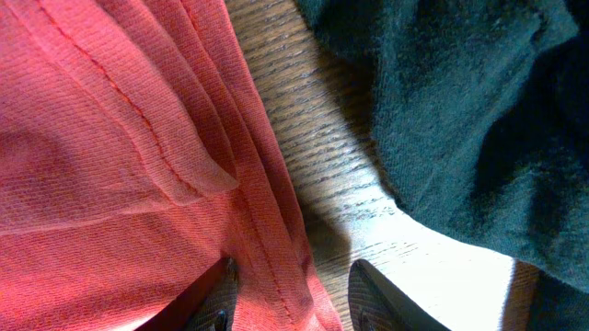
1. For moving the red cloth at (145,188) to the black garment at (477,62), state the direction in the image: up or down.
up
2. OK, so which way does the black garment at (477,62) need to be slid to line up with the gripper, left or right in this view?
left
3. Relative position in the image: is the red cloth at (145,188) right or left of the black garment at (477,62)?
left
